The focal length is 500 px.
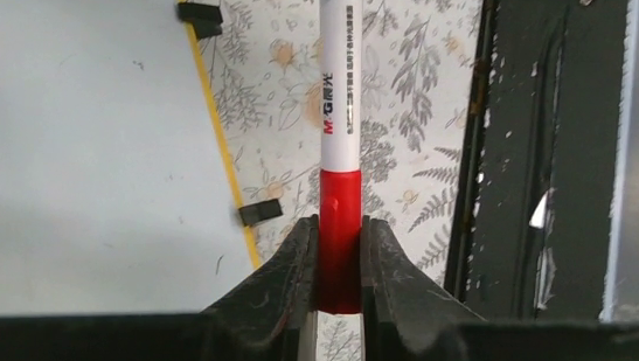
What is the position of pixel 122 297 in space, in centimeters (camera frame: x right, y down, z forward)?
(-10.2, 6.1, 27.0)

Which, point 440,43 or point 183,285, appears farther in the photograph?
point 440,43

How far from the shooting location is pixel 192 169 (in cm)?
32.4

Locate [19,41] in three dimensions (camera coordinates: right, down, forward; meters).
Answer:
(-0.151, -0.070, 0.260)

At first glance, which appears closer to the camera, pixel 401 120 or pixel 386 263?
pixel 386 263

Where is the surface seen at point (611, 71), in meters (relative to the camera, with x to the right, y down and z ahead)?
(0.249, -0.093, 0.407)

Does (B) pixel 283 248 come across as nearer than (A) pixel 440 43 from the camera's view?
Yes

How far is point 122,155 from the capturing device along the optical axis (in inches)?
11.38

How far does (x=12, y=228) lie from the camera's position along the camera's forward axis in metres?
0.237

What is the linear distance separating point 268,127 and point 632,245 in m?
0.316

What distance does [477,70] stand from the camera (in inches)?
16.03

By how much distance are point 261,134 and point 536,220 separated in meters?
0.230

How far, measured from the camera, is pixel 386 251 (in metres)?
0.110

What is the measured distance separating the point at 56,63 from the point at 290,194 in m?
0.176

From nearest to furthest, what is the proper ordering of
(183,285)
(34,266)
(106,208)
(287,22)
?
(34,266), (106,208), (183,285), (287,22)

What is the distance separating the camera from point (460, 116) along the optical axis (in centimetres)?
39.7

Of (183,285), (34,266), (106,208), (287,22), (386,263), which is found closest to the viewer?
(386,263)

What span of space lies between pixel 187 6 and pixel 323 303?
279mm

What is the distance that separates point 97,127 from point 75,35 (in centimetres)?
5.3

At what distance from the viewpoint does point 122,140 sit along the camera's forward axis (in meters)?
0.291

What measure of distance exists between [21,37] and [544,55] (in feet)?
1.211

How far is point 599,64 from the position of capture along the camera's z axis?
1.334 ft

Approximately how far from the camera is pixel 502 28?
15.80 inches
